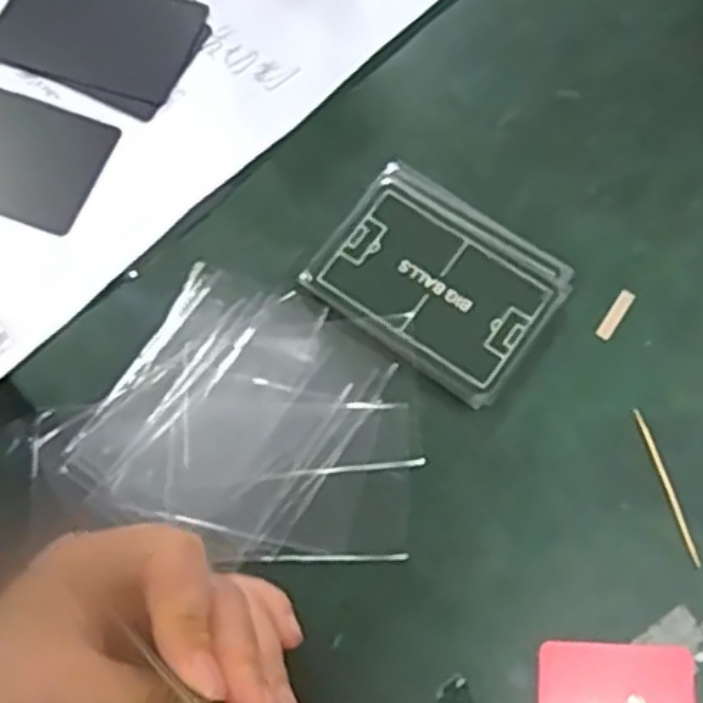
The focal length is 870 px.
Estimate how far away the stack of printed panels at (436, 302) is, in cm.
34.3
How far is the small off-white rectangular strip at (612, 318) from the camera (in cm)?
34.4
